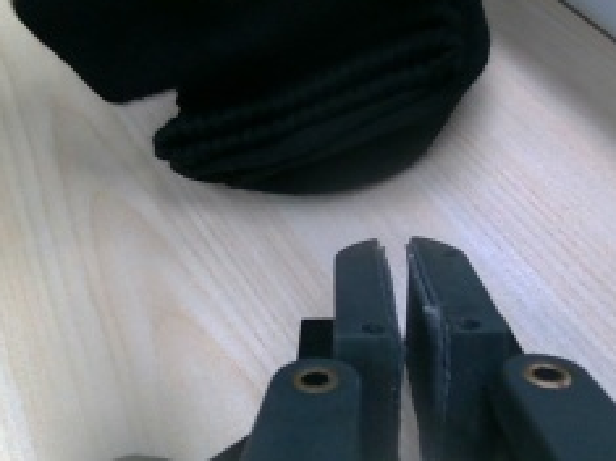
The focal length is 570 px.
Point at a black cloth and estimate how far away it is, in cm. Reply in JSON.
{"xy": [321, 69], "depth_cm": 13.4}
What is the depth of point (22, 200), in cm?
15.6
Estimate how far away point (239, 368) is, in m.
0.13
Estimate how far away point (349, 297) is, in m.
0.08
